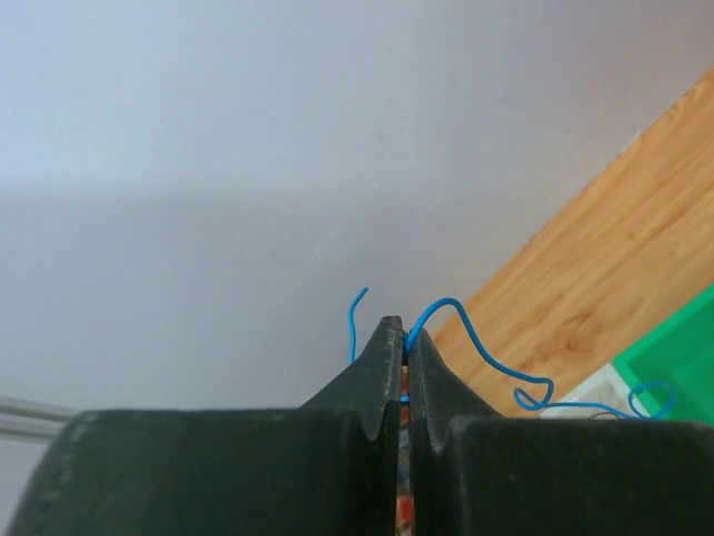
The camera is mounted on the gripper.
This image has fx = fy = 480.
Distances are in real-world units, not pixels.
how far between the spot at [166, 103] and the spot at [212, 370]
0.332 m
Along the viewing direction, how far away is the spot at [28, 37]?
0.362 m
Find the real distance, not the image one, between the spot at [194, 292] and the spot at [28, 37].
0.260 m
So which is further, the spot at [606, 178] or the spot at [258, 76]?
The spot at [606, 178]
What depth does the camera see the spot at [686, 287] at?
0.447 m
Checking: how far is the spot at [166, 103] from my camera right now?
0.410 m
